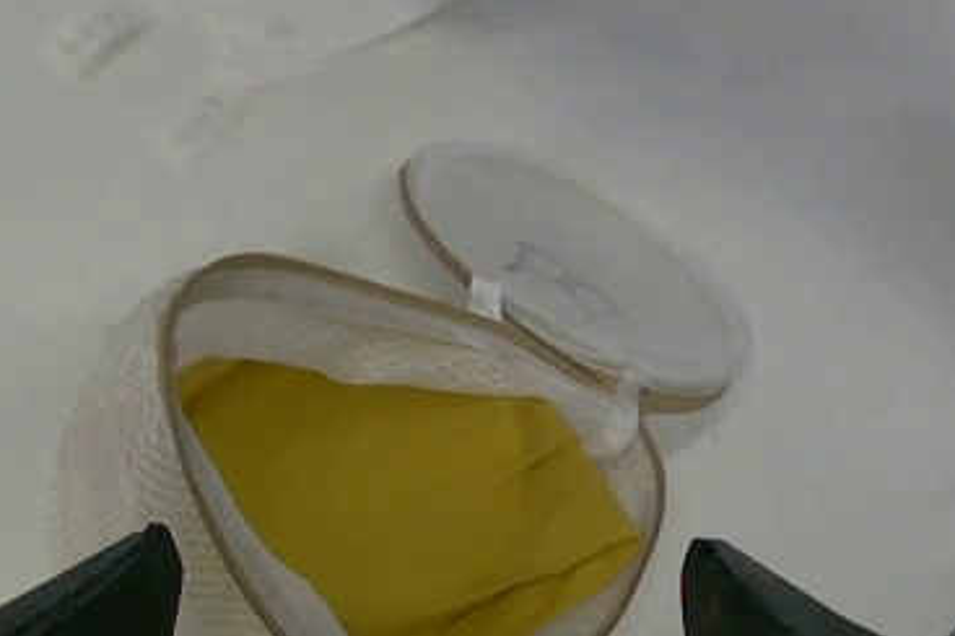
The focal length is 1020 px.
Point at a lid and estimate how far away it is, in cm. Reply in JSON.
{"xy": [577, 273], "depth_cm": 44.3}
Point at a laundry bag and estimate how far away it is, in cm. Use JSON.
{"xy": [123, 455], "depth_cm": 26.7}
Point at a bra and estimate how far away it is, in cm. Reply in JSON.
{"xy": [395, 507], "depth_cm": 32.4}
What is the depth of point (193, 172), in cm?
42.3
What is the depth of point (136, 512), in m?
0.270
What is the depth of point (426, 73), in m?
0.479
